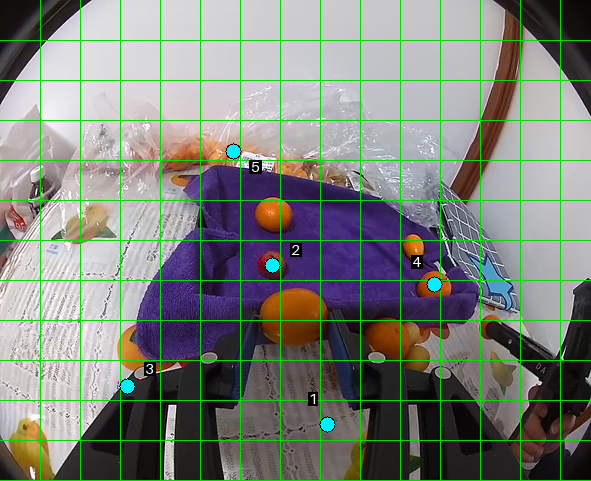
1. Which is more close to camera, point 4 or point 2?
Point 2
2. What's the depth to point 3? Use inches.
2.1 in
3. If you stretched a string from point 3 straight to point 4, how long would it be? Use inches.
10.6 in
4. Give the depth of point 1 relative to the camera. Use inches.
4.7 in
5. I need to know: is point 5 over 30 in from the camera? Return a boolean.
False
